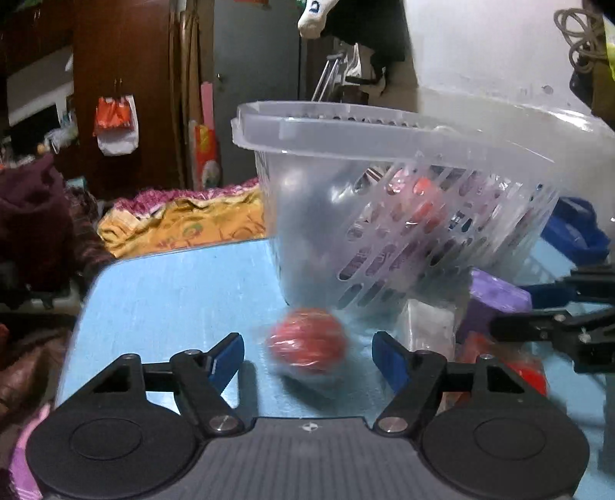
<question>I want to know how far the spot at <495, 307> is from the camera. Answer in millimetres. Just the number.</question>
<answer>148</answer>
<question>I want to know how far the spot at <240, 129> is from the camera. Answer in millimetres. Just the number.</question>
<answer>129</answer>
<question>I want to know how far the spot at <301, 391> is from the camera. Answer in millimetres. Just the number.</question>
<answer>150</answer>
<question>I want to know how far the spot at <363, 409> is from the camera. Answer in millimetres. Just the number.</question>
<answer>142</answer>
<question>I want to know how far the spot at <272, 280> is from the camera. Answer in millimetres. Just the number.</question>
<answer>227</answer>
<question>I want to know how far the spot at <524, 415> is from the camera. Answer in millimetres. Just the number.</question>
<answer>49</answer>
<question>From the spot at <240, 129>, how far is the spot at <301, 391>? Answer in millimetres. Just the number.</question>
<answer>143</answer>
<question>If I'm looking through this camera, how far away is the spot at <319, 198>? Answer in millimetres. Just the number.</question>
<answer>130</answer>
